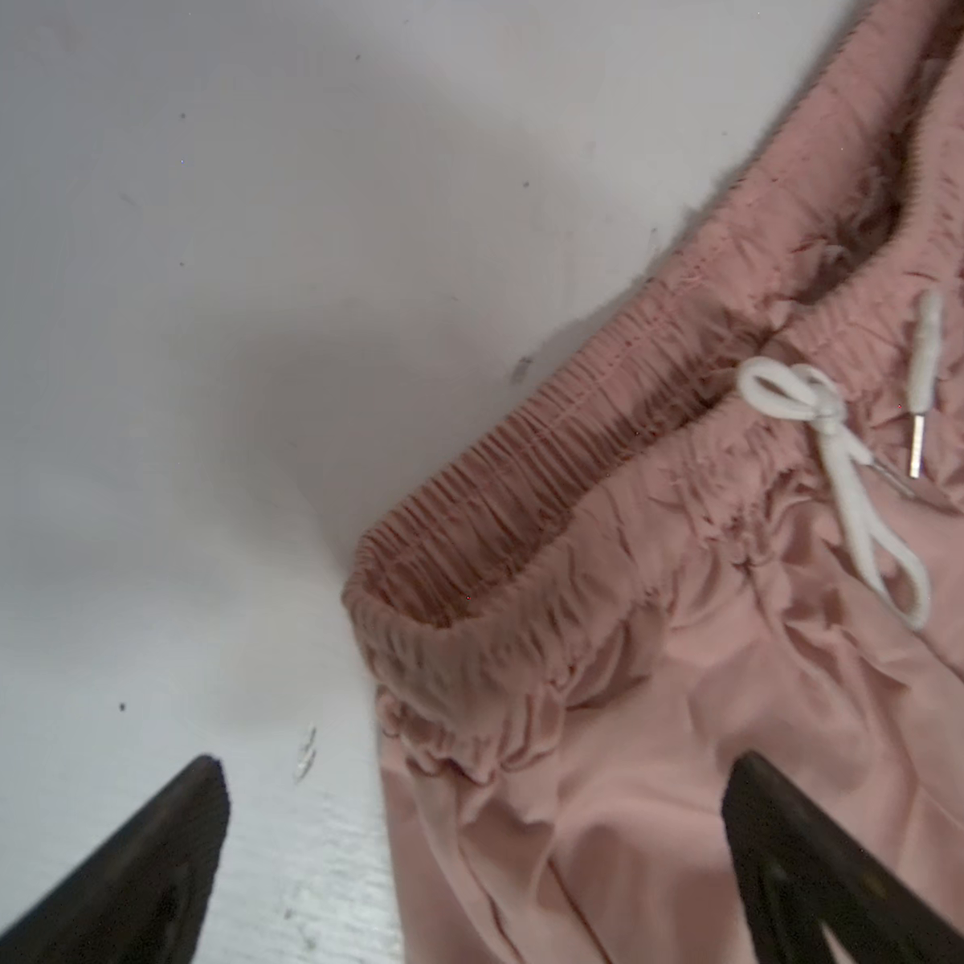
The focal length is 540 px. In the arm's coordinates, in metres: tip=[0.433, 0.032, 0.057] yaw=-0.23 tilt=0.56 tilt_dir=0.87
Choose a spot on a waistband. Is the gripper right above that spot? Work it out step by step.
Waistband: pixel (549, 590)
Spot straight below the gripper: (438, 727)
Gap right in the picture ≈ 0.024 m
Gap up in the picture ≈ 0.026 m
Picture right, in the arm's axes = (cos(yaw), sin(yaw)) = (cos(-0.23), sin(-0.23)) = (0.974, -0.228)
Picture up, in the arm's axes = (-sin(yaw), cos(yaw)) = (0.228, 0.974)
Move = gap right · picture right + gap up · picture up = 0.024 · (0.974, -0.228) + 0.026 · (0.228, 0.974) = (0.029, 0.020) m
Goal = tip + move = (0.433, 0.032) + (0.029, 0.020) = (0.462, 0.052) m
Distance to move = √(0.029² + 0.020²) = 0.035 m
Lined up (within 0.02 m)? 0.035 ≥ 0.02, so no
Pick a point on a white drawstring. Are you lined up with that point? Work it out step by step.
White drawstring: pixel (795, 393)
Spot straight below the gripper: (438, 727)
Gap right in the picture ≈ 0.092 m
Gap up in the picture ≈ 0.070 m
Picture right, in the arm's axes = (cos(yaw), sin(yaw)) = (cos(-0.23), sin(-0.23)) = (0.974, -0.228)
Picture up, in the arm's axes = (-sin(yaw), cos(yaw)) = (0.228, 0.974)
Move = gap right · picture right + gap up · picture up = 0.092 · (0.974, -0.228) + 0.070 · (0.228, 0.974) = (0.106, 0.047) m
Goal = tip + move = (0.433, 0.032) + (0.106, 0.047) = (0.539, 0.079) m
Distance to move = √(0.106² + 0.047²) = 0.116 m
Lined up (within 0.02 m)? 0.116 ≥ 0.02, so no
